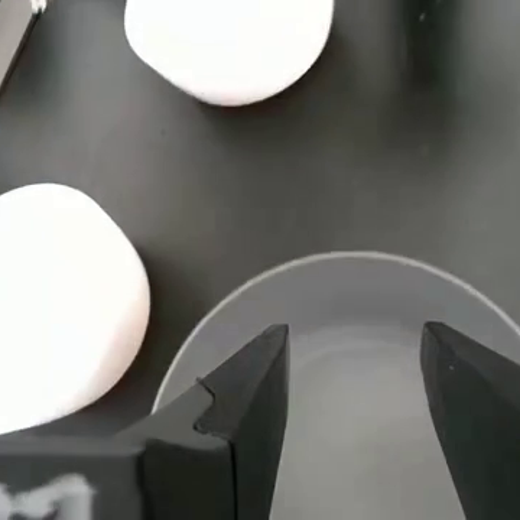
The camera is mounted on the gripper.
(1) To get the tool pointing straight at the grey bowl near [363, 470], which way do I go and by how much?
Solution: right 1.6 cm and down 12.6 cm
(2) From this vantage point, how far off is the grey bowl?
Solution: 23.6 cm
